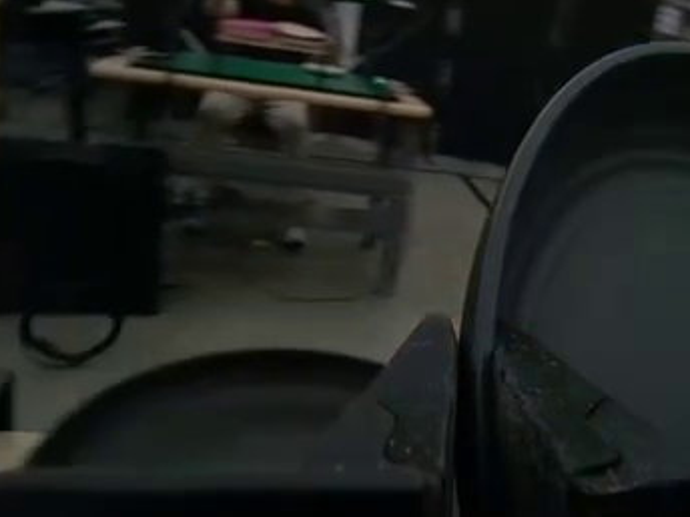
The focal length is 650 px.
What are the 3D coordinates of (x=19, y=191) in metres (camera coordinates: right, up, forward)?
(-1.013, 0.213, 2.138)

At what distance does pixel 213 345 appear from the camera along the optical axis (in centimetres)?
235.3

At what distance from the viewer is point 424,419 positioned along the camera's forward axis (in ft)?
0.227

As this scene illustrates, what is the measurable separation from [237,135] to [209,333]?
116.0 centimetres

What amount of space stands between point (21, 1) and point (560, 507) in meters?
2.857

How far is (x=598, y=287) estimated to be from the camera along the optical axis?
150 millimetres

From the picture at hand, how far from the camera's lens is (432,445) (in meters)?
0.064

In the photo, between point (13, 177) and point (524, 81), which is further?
point (524, 81)

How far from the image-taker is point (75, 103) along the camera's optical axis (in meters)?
2.825

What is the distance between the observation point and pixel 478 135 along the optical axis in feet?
16.265

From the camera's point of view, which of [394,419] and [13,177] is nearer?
[394,419]

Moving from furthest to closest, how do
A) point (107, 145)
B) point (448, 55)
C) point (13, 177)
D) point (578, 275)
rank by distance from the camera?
point (448, 55)
point (107, 145)
point (13, 177)
point (578, 275)

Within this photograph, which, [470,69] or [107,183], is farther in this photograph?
[470,69]

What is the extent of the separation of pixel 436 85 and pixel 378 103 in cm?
219.9

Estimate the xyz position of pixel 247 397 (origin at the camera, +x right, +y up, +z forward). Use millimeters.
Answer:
(-44, -64, 309)

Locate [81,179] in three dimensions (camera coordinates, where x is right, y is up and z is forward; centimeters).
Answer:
(-84.8, 26.0, 219.7)

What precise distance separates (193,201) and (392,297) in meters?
1.005

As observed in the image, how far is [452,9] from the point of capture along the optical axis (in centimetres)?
460.4

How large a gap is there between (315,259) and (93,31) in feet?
4.558

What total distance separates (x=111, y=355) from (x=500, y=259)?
2.253m

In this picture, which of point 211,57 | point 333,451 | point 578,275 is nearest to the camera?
point 333,451

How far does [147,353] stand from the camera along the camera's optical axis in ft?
7.355

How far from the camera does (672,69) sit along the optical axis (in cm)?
16.0
